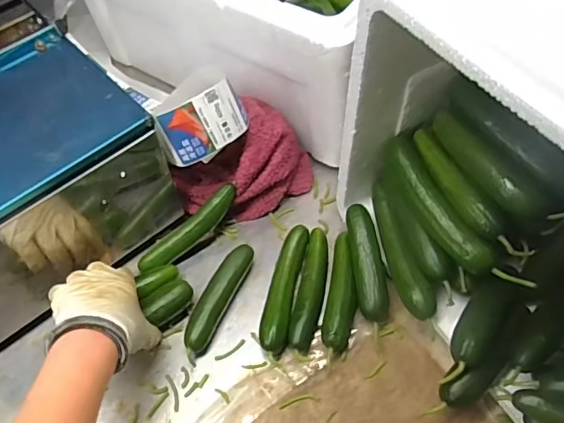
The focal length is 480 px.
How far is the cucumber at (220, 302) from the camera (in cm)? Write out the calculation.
Opposite edges: (247, 245), (187, 356)
Real size: about 13.7 cm
Apparent size = sqrt((247 - 187)^2 + (356 - 245)^2) = 126 px
Depth = focal length * real size / apparent size = 480 * 13.7 / 126 = 52.2 cm
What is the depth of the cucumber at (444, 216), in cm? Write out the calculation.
Opposite edges: (386, 144), (486, 273)
Real size: about 15.6 cm
Apparent size = sqrt((486 - 386)^2 + (273 - 144)^2) = 163 px
Depth = focal length * real size / apparent size = 480 * 15.6 / 163 = 45.9 cm
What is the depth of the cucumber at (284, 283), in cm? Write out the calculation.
Opposite edges: (296, 225), (269, 353)
Real size: about 14.1 cm
Apparent size = sqrt((296 - 269)^2 + (353 - 225)^2) = 131 px
Depth = focal length * real size / apparent size = 480 * 14.1 / 131 = 51.7 cm
